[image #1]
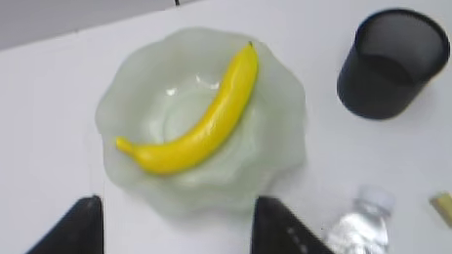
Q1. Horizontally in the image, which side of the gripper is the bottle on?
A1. right

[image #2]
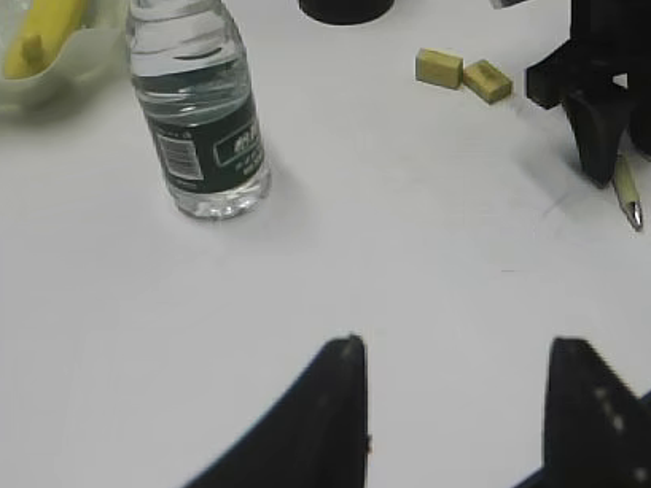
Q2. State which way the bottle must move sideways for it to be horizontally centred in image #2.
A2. right

